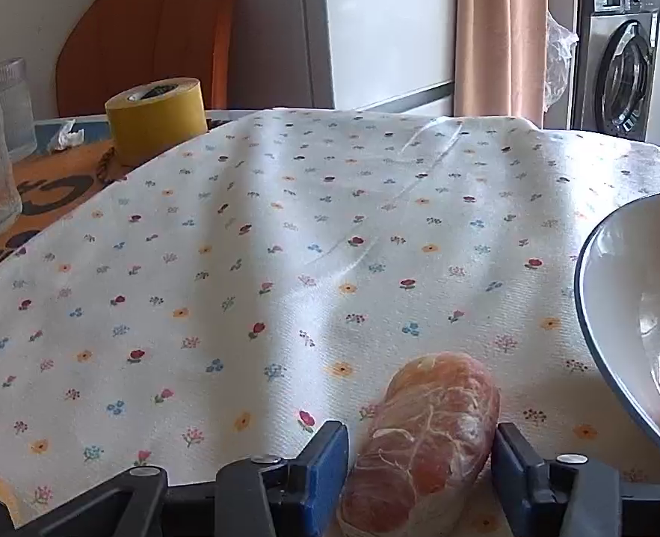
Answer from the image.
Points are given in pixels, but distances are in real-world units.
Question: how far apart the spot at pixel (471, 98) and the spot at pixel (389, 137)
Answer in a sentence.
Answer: The spot at pixel (471, 98) and the spot at pixel (389, 137) are 782 mm apart.

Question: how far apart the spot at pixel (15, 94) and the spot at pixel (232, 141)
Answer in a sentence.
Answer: The spot at pixel (15, 94) and the spot at pixel (232, 141) are 265 mm apart.

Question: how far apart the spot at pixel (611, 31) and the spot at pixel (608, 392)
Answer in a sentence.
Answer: The spot at pixel (611, 31) and the spot at pixel (608, 392) are 1622 mm apart.

